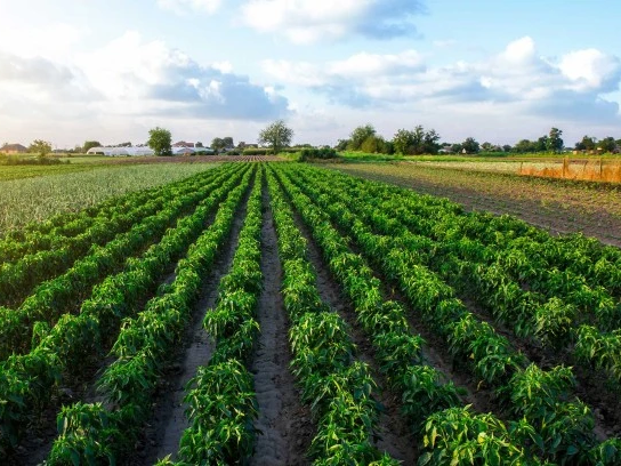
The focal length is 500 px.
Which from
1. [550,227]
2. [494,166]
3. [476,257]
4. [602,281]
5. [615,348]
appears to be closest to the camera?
[615,348]

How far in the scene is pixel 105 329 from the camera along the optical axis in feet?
26.3

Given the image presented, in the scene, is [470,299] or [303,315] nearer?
[303,315]

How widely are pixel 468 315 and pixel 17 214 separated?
18.8 meters

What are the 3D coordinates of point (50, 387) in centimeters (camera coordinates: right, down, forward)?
(-344, 205, 639)

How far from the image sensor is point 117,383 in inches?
219

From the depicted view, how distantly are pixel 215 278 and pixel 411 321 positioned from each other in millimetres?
5312

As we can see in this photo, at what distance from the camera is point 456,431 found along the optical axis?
473cm

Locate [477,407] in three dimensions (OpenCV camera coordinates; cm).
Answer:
(224, 234, 697)

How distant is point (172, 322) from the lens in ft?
24.9

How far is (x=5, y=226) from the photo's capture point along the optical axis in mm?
17259

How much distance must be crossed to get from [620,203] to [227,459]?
2774 centimetres

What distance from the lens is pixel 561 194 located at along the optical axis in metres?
32.1

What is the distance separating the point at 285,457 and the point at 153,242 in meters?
12.3

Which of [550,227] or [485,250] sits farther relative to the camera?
[550,227]

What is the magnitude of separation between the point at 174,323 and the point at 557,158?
82870 millimetres

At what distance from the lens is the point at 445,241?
48.4ft

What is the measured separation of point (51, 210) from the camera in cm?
2118

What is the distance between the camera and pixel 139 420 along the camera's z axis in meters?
5.60

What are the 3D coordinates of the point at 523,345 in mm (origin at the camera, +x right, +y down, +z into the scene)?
(3648, 1940, 8997)

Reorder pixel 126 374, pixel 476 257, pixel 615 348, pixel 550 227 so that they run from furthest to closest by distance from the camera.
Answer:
pixel 550 227
pixel 476 257
pixel 615 348
pixel 126 374

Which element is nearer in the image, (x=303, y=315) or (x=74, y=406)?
(x=74, y=406)

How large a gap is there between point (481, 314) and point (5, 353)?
344 inches
